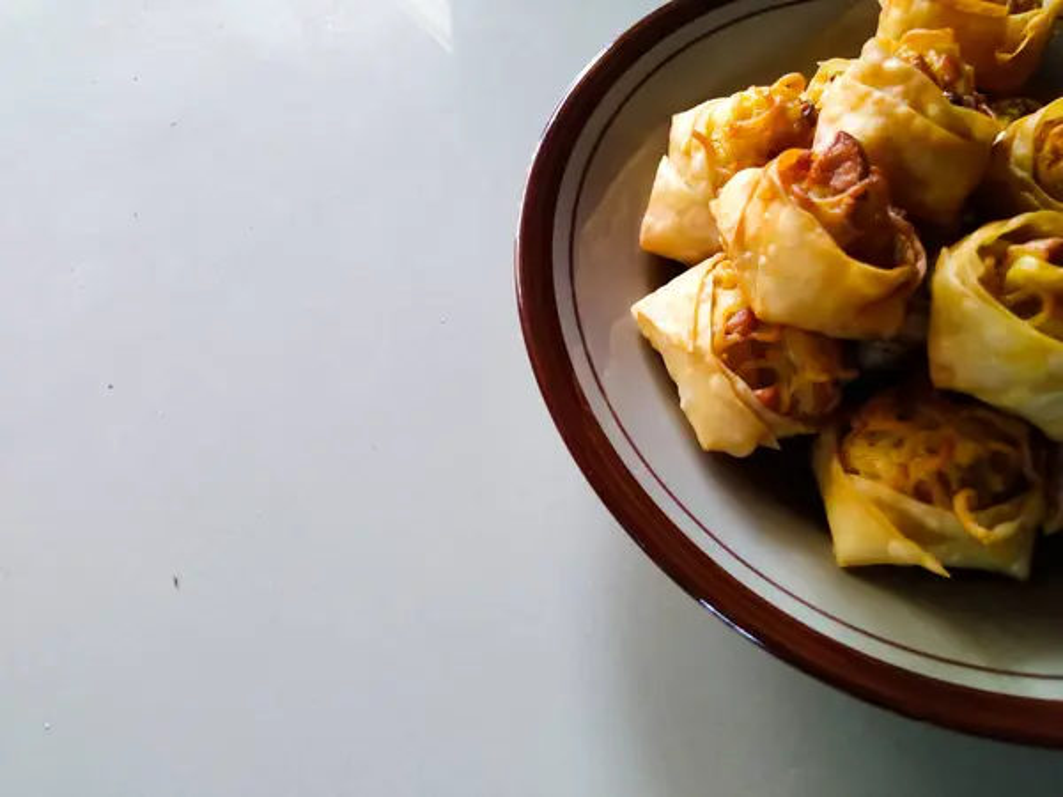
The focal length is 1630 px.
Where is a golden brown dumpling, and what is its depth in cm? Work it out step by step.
Location: (932, 486)
Endpoints: (815, 468), (1047, 502)
Size in the image = sqrt((1047 - 815)^2 + (502 - 468)^2) = 234 px
Actual size ≈ 4.5 cm
Depth = focal length * actual size / size in the image = 1630 * 4.5 / 234 = 31.3 cm
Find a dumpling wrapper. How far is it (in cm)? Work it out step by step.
Location: (911, 525)
Endpoints: (822, 496), (1030, 562)
Size in the image = sqrt((1030 - 822)^2 + (562 - 496)^2) = 218 px
Actual size ≈ 4.2 cm
Depth = focal length * actual size / size in the image = 1630 * 4.2 / 218 = 31.4 cm
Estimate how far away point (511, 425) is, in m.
0.374
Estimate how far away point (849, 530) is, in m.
0.312
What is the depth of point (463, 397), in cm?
37.8
